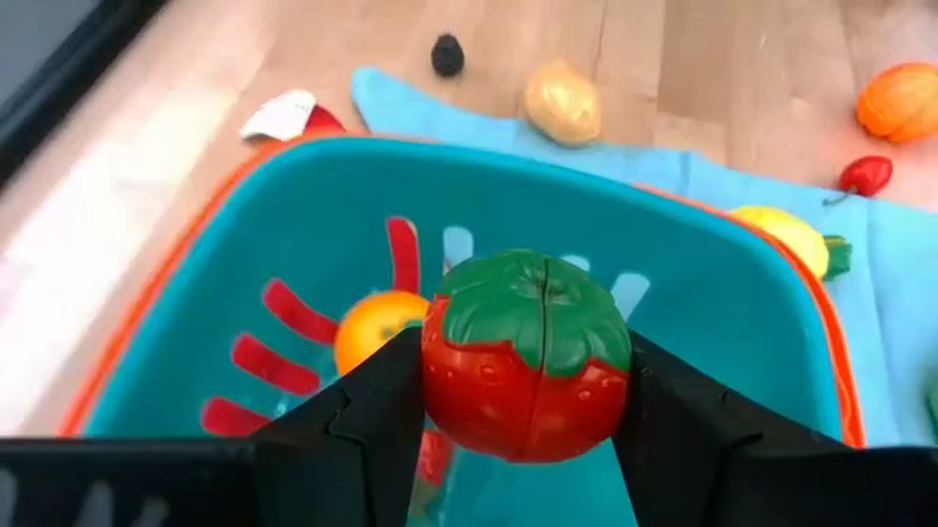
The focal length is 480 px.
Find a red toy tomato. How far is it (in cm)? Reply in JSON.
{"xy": [523, 356], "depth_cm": 8.1}
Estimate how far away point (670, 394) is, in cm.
7.3
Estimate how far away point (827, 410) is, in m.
0.143
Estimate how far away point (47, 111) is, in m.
0.304
